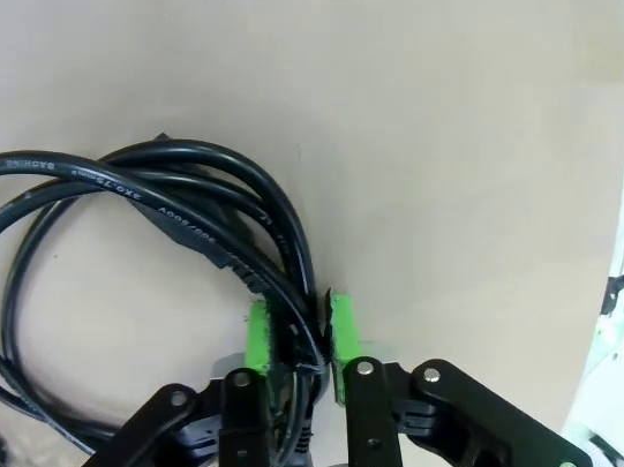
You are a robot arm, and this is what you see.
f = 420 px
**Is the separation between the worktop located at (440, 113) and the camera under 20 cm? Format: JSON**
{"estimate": true}

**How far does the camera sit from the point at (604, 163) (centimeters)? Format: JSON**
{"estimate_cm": 15.9}

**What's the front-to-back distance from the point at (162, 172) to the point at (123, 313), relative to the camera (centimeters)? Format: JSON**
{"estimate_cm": 2.8}

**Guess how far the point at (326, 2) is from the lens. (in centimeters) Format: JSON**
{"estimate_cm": 12.1}

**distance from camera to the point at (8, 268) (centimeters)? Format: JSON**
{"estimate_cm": 13.6}

